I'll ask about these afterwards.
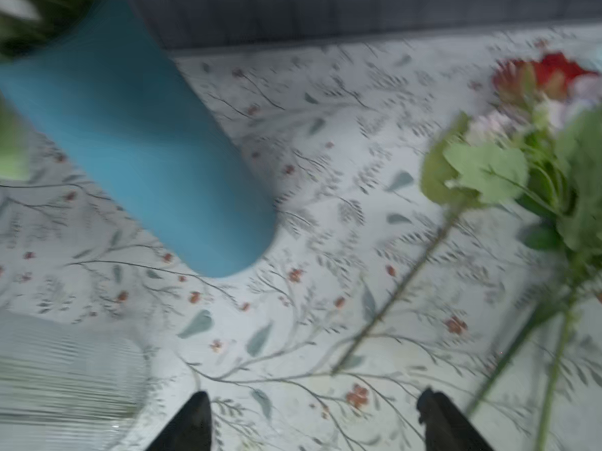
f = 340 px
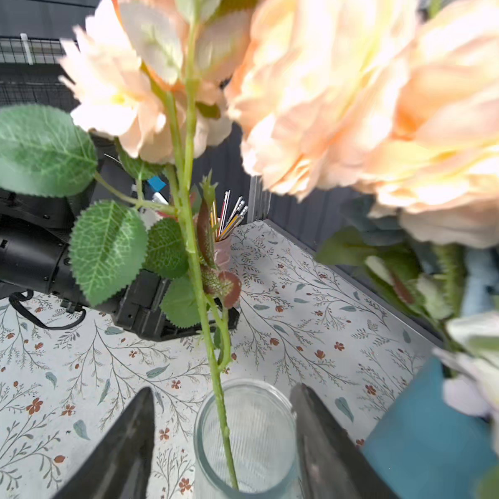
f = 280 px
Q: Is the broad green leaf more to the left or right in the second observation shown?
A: Left
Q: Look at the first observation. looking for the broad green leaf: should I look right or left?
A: Right
